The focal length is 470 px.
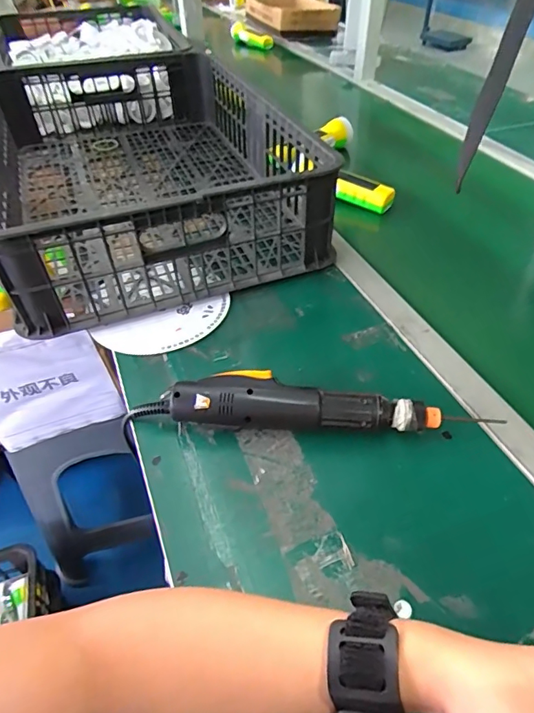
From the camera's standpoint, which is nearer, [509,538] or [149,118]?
[509,538]

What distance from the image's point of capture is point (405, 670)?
0.755 feet

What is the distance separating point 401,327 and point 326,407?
17.7cm

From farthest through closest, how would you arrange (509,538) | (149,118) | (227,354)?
(149,118) → (227,354) → (509,538)

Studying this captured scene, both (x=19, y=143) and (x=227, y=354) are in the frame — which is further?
(x=19, y=143)

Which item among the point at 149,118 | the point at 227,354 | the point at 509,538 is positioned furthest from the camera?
the point at 149,118

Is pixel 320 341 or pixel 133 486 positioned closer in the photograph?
pixel 320 341

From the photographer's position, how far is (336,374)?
0.492m

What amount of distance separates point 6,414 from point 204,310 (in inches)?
13.55

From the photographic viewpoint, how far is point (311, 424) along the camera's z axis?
1.414ft

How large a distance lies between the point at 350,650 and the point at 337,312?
1.240 feet

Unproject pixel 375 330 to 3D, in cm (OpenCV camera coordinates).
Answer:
(12.6, -3.0, 53.9)

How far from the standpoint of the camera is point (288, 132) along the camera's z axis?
64.8 cm

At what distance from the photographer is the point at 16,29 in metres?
1.168

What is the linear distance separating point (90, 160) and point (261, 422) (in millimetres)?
664

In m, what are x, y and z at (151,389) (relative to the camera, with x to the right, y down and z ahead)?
(-0.119, 0.034, 0.495)

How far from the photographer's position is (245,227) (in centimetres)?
71.0

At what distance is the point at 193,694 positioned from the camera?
0.855 ft

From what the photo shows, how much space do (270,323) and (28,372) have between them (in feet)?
1.119

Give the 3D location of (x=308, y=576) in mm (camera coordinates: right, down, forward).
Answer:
(31, 162, 352)

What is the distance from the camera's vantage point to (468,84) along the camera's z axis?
3.712 feet

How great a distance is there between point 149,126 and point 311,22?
2.892 feet

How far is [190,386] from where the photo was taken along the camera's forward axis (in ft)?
1.428
